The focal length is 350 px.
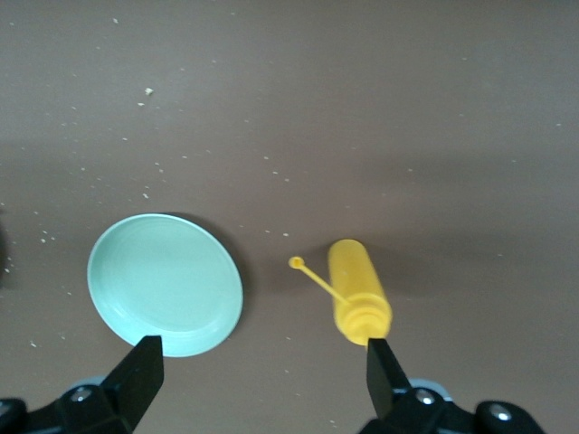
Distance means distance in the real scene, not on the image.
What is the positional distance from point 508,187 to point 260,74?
1.012 feet

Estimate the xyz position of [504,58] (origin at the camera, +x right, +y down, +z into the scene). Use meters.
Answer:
(0.221, -0.167, 0.361)

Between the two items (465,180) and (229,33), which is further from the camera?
(465,180)

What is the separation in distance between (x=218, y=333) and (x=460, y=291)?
0.31 meters

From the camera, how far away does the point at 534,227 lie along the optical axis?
40.7cm

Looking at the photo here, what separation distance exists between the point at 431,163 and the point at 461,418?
337mm

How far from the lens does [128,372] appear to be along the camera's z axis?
0.12 m

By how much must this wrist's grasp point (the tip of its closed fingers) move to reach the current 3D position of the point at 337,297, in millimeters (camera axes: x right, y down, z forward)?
(51, 9, 139)

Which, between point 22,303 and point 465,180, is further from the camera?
point 22,303

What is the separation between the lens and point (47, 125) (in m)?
0.41

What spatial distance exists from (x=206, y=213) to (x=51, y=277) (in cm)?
24.4

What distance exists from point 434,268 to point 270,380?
0.903 ft

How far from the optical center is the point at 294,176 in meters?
0.41

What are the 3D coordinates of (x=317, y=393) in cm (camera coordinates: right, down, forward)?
(3.6, 25.1, 49.8)

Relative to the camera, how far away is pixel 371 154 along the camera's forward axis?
0.40m

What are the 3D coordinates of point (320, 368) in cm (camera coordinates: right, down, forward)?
(4.0, 20.9, 48.6)

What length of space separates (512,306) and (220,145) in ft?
1.35

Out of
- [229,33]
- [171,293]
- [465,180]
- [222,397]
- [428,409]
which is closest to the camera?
[428,409]

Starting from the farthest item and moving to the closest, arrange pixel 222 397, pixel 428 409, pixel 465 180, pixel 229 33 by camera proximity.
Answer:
pixel 222 397 > pixel 465 180 > pixel 229 33 > pixel 428 409

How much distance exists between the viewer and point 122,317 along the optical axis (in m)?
0.47

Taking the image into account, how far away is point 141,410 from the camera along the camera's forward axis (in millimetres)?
128

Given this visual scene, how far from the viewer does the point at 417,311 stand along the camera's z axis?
0.45m

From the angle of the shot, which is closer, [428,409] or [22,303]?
[428,409]

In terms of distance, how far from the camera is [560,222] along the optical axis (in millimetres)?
404

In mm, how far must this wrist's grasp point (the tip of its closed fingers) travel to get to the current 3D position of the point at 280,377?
371

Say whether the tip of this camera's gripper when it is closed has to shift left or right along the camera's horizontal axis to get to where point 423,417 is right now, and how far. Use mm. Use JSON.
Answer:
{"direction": "right", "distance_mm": 47}

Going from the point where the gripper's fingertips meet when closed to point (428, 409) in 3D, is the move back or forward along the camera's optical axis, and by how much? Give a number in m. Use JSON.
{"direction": "back", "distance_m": 0.065}
